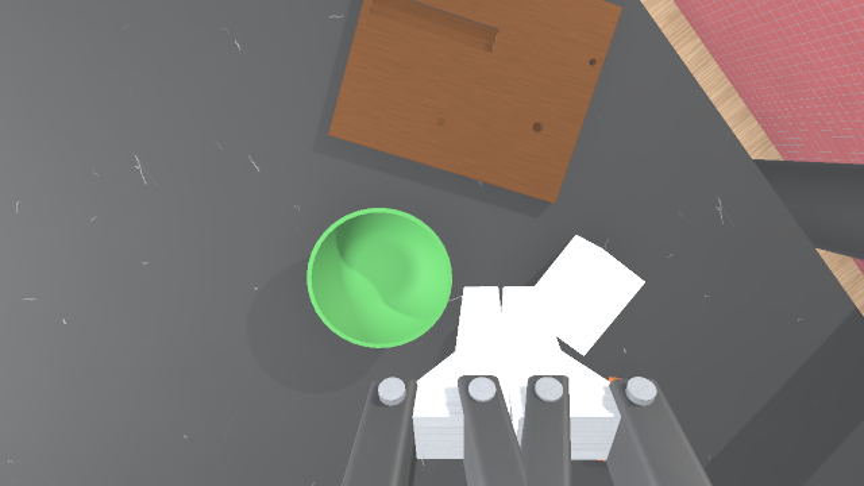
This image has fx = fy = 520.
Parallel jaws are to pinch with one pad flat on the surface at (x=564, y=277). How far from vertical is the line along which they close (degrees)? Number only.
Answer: 90
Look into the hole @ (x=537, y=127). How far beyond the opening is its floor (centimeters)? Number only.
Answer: 0.6
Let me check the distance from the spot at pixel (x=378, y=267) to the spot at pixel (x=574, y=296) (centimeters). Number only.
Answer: 13.7
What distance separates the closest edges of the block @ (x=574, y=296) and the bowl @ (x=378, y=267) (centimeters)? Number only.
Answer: 5.9
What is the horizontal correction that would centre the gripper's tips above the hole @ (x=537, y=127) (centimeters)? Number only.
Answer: 8.5
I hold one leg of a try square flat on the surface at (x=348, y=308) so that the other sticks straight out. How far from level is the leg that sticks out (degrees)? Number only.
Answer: 43
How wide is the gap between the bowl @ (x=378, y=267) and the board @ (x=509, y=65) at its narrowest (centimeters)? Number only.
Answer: 3.9
